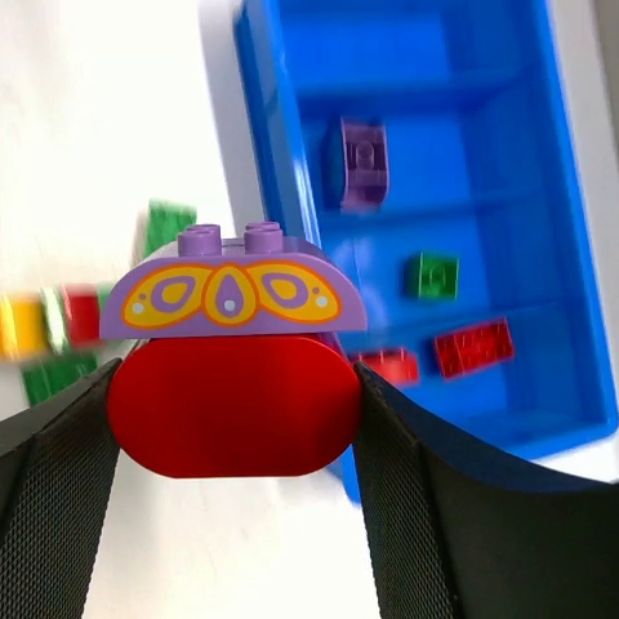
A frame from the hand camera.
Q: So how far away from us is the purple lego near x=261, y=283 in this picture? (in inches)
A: 4.5 in.
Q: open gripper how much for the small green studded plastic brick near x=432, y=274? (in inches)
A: 1.5 in.
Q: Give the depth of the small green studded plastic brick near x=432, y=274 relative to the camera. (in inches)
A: 14.9 in.
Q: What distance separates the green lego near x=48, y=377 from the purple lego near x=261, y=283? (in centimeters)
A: 22.9 cm.
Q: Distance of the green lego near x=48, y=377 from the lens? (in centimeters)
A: 29.9 cm.
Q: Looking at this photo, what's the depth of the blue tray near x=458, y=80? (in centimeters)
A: 35.0 cm.
